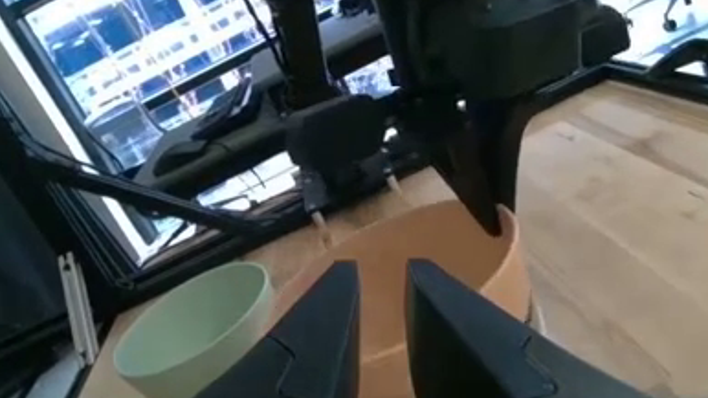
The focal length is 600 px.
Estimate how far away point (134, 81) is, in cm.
360.4
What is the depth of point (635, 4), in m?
3.46
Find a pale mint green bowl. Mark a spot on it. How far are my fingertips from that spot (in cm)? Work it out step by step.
Where the fingertips would meet: at (389, 284), depth ≈ 10.9 cm
Pale mint green bowl: at (169, 373), depth ≈ 46.9 cm
Ahead = object depth - fingertip depth = 46.9 - 10.9 = 36.0 cm
Right of the fingertips ≈ -13.9 cm
Down from the fingertips ≈ 13.2 cm
Distance = √(ahead² + right² + down²) = √(36.0² + (-13.9)² + 13.2²) = 40.8 cm
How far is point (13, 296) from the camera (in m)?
3.00
